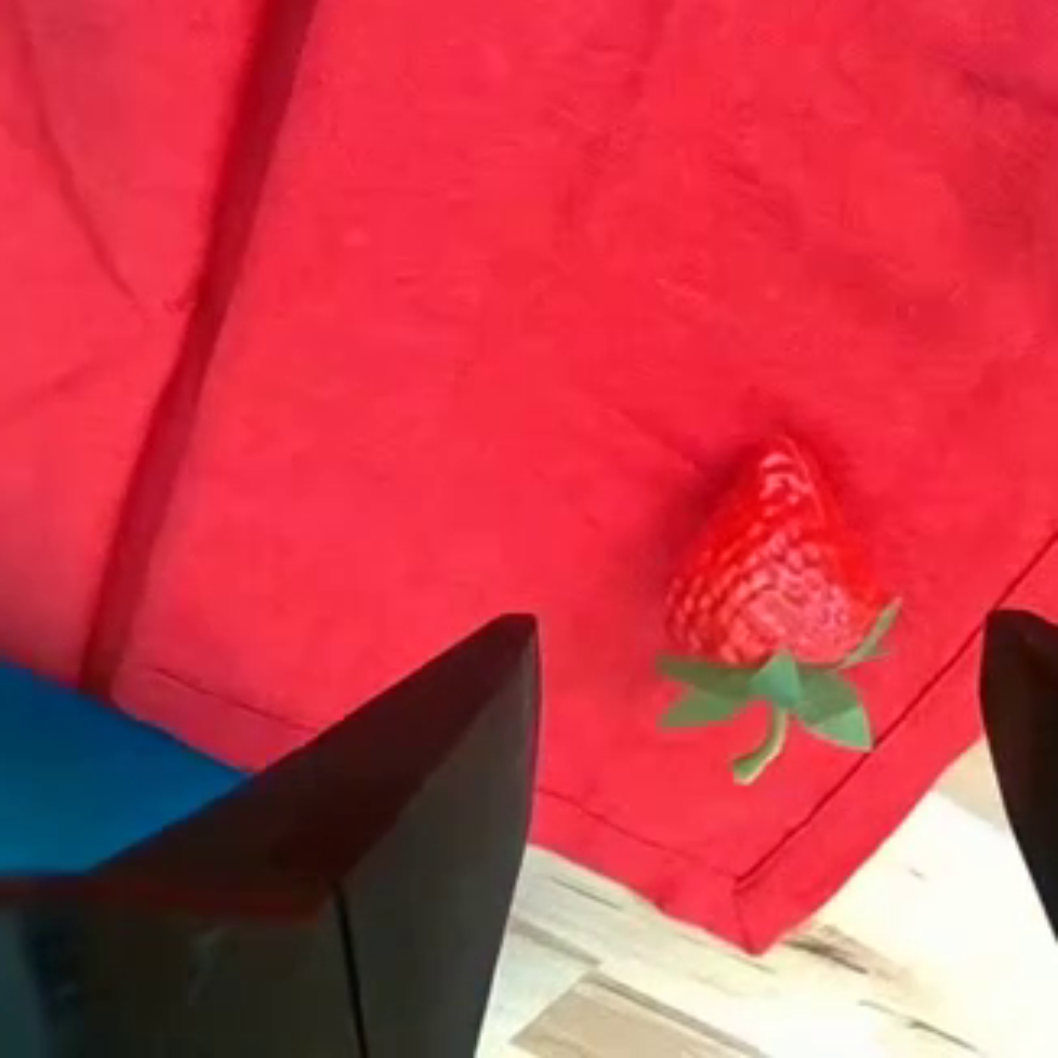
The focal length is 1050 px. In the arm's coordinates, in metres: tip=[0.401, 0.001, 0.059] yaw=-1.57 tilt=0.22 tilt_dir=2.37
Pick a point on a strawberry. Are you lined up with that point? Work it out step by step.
Strawberry: pixel (780, 615)
Where the gripper would land: (805, 405)
Offset right in the picture ≈ -0.001 m
Offset up in the picture ≈ -0.023 m
Picture right, in the arm's axes = (cos(yaw), sin(yaw)) = (cos(-1.57), sin(-1.57)) = (0.001, -1.000)
Picture up, in the arm's axes = (-sin(yaw), cos(yaw)) = (1.000, 0.001)
Move = offset right * picture right + offset up * picture up = -0.001 * (0.001, -1.000) + (-0.023) * (1.000, 0.001) = (-0.023, 0.001) m
Target = tip + move = (0.401, 0.001) + (-0.023, 0.001) = (0.378, 0.002) m
Distance to move = sqrt((-0.023)^2 + 0.001^2) = 0.023 m
Lined up (within 0.02 m)? 0.023 >= 0.02, so no
